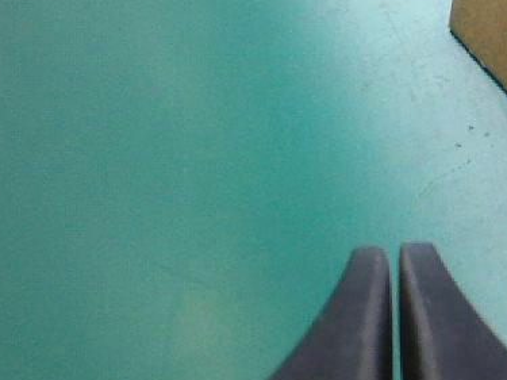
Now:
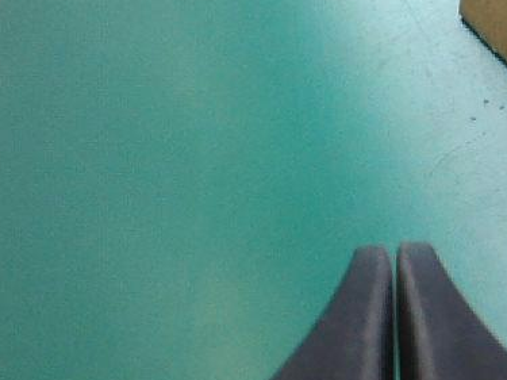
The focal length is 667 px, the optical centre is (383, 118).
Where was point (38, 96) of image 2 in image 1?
[13, 108]
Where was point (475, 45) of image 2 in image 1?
[463, 62]
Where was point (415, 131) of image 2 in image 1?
[400, 156]
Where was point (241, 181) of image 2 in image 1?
[223, 204]
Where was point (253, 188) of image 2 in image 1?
[235, 212]
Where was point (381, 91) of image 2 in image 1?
[366, 113]
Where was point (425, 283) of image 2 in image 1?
on the gripper
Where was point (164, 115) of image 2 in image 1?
[143, 132]
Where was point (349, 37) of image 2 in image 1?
[333, 55]
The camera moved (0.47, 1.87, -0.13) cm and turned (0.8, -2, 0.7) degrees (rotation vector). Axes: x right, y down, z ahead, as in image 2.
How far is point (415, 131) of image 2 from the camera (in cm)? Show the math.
Match in image 1: (400, 156)
Lens distortion: small
Without the rotation = (400, 156) rotated by (-0.8, 2, -0.7) degrees = (424, 165)
Disparity in y = 165 - 131 = 34 px
Pixels from centre = 165 - 118 = 47 px
Depth = (focal length * move down - pixels from centre * move ahead) / disparity = (667 * 1.87 - 47 * (-0.13)) / 34 = (1247.29 - (-6.11)) / 34 = 1253.4 / 34 = 36.9 cm
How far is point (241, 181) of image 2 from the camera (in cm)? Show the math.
Match in image 1: (223, 204)
Lens distortion: small
Without the rotation = (223, 204) rotated by (-0.8, 2, -0.7) degrees = (248, 215)
Disparity in y = 215 - 181 = 34 px
Pixels from centre = 215 - 118 = 97 px
Depth = (focal length * move down - pixels from centre * move ahead) / disparity = (667 * 1.87 - 97 * (-0.13)) / 34 = (1247.29 - (-12.61)) / 34 = 1259.9 / 34 = 37.1 cm
